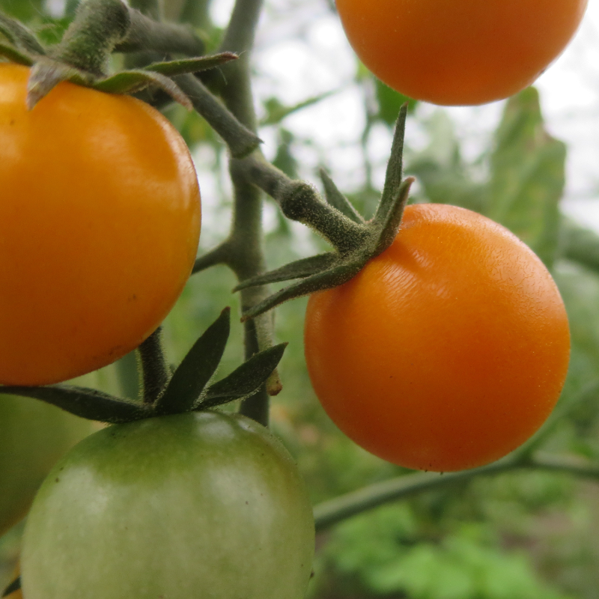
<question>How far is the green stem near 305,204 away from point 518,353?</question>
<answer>About 2.8 centimetres, straight-line.</answer>
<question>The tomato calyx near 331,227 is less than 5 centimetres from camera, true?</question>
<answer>No</answer>
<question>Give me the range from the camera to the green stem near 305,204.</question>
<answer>About 10.5 centimetres.</answer>
